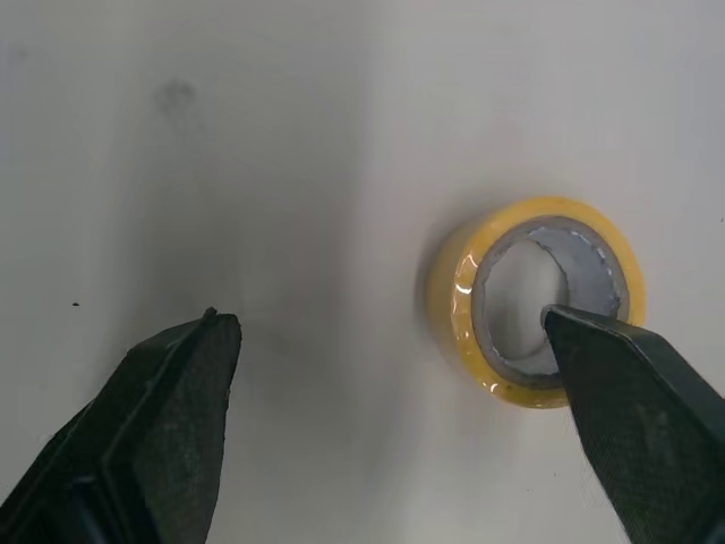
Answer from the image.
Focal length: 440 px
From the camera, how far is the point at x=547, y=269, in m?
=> 0.107 m
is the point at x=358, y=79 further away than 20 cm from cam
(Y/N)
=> N
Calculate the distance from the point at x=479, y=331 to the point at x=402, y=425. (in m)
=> 0.030 m
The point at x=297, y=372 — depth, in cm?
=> 9.7 cm
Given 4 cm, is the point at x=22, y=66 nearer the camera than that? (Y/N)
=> N
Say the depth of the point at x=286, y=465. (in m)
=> 0.096 m
